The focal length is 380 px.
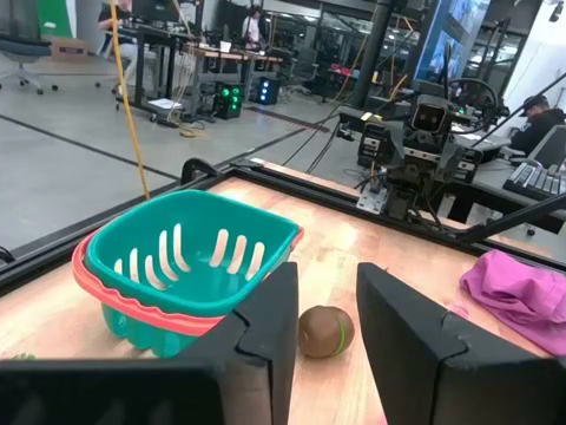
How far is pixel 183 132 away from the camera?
3.601 m

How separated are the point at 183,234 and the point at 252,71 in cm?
430.9

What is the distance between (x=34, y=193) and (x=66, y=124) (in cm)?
127.6

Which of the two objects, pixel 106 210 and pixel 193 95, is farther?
pixel 193 95

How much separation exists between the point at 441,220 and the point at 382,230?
0.564 ft

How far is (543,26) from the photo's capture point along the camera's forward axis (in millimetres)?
2821

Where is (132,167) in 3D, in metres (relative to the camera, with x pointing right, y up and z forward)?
(-1.068, 0.323, 2.753)

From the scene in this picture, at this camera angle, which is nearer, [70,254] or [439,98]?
[70,254]

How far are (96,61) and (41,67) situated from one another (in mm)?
658

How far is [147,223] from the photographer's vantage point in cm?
42.9

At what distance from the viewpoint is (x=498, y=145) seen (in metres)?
1.252

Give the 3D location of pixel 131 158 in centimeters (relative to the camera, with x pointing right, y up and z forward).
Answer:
(-110.7, 39.3, 283.1)

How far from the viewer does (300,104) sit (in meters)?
4.689

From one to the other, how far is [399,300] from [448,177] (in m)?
0.526

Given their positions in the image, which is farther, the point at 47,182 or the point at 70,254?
the point at 47,182

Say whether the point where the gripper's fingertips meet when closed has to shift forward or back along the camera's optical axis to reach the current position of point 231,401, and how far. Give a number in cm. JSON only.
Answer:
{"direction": "back", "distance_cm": 7.0}

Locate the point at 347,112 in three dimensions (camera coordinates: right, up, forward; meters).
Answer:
(0.210, 0.324, 1.240)

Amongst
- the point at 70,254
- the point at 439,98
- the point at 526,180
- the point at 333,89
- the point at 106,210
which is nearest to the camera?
the point at 70,254

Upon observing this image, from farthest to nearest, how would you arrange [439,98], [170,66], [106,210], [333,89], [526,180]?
[333,89]
[170,66]
[106,210]
[526,180]
[439,98]

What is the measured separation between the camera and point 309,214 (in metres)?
0.748

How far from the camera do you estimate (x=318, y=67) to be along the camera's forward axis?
4.466 meters

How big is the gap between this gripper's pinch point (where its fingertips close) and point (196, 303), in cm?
21.0

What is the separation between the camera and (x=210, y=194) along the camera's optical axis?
0.496 m

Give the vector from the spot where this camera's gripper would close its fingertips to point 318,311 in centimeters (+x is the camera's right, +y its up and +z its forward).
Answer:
(2.4, -8.3, 29.0)

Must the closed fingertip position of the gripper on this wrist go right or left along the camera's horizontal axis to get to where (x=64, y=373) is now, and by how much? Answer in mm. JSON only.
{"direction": "left", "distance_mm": 34}

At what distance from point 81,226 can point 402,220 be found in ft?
5.671

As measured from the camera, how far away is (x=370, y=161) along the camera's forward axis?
0.610 meters
